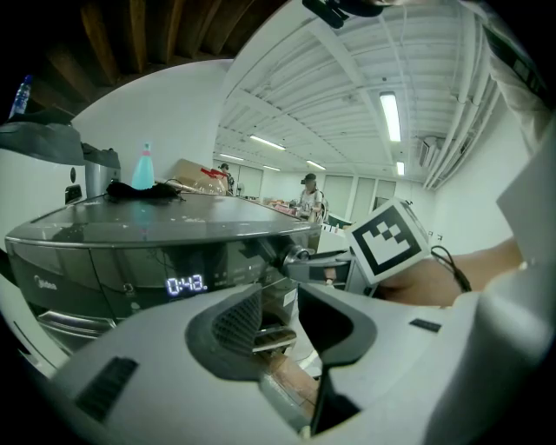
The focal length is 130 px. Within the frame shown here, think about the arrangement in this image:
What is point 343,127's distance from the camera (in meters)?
2.404

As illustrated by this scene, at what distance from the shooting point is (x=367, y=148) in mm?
2971

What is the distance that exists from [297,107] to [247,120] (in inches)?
57.19

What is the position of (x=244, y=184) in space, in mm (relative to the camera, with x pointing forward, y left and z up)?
(6030, 1709, 1715)

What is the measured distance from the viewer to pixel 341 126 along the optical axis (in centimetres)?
238.7

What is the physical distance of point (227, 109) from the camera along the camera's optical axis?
7.592 feet

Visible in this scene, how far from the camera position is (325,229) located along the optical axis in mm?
2991

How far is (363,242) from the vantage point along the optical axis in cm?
11.7

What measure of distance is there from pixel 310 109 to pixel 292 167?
3.412 meters

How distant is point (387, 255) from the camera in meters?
0.099

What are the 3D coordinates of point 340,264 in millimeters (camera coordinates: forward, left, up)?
(139, -68, -51)

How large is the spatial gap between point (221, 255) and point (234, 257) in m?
0.019

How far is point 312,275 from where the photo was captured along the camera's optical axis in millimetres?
164

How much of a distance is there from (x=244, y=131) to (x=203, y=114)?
278.6cm

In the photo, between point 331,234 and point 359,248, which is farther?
point 331,234

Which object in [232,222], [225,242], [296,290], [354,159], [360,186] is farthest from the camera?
[360,186]

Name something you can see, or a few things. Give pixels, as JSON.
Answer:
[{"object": "light blue bottle", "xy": [143, 169]}]

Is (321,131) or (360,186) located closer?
(321,131)
